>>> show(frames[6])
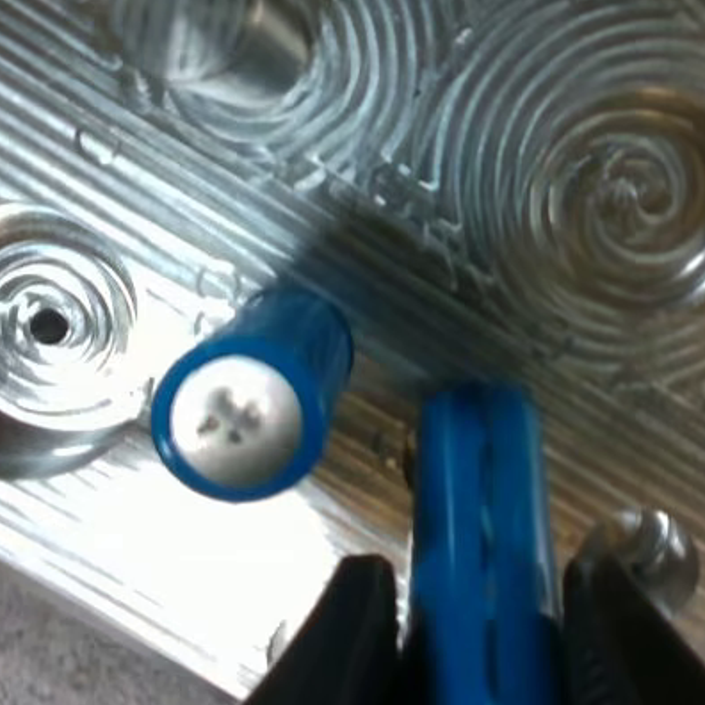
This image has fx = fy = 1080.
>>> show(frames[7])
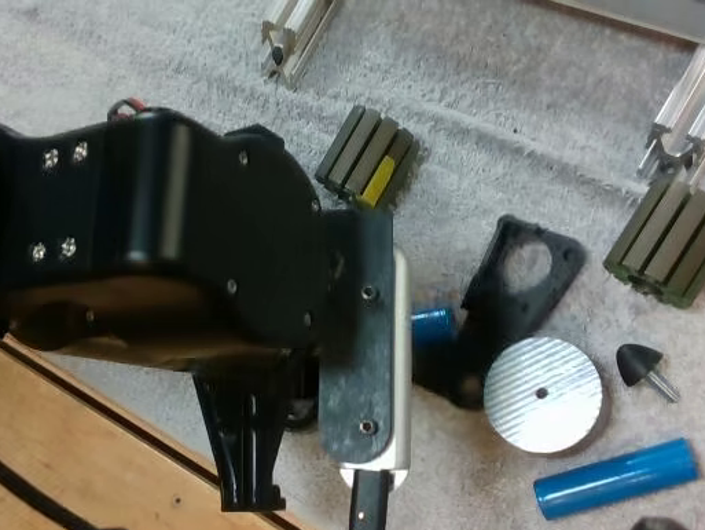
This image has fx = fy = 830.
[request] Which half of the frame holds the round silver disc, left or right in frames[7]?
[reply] right
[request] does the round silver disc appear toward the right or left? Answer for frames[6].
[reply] left
